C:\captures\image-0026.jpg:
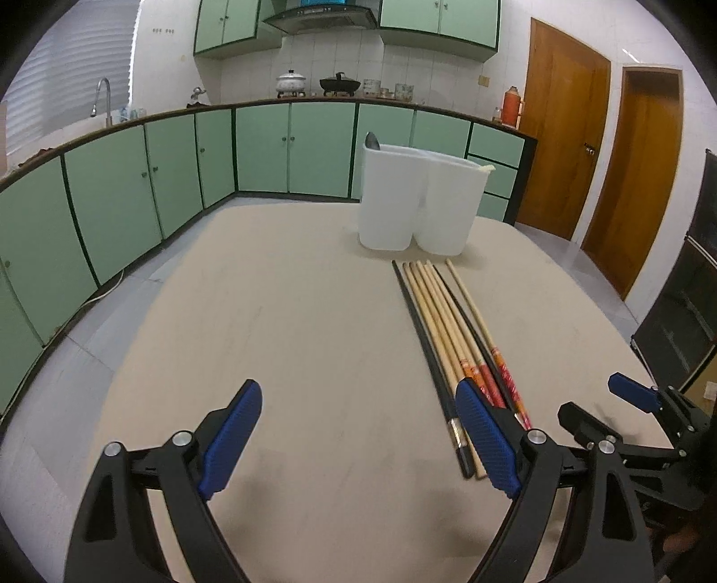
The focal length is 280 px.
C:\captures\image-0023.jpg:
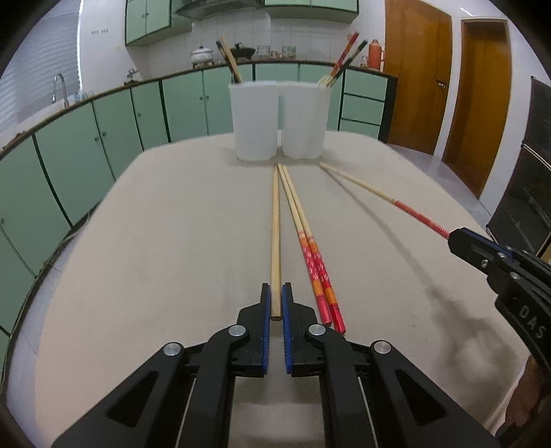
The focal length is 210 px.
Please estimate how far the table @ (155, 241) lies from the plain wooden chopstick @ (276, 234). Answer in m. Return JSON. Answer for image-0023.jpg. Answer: {"value_m": 0.122}
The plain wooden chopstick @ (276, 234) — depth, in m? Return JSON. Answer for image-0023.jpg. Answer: {"value_m": 0.191}
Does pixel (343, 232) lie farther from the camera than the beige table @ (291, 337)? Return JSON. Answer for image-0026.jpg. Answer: {"value": true}
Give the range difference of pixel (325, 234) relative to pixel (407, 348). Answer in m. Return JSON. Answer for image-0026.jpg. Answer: {"value_m": 0.140}
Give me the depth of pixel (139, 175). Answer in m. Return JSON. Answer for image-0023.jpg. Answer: {"value_m": 0.303}
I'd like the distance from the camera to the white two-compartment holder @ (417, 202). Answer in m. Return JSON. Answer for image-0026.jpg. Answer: {"value_m": 0.295}
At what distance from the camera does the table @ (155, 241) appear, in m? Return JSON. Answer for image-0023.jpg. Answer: {"value_m": 0.189}
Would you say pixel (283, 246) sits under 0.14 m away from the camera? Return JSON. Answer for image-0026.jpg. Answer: {"value": false}
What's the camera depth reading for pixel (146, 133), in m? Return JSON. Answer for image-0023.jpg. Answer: {"value_m": 1.458}
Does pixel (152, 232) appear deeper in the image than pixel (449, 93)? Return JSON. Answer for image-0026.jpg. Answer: {"value": false}
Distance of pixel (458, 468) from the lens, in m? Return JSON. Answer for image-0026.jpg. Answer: {"value_m": 0.140}
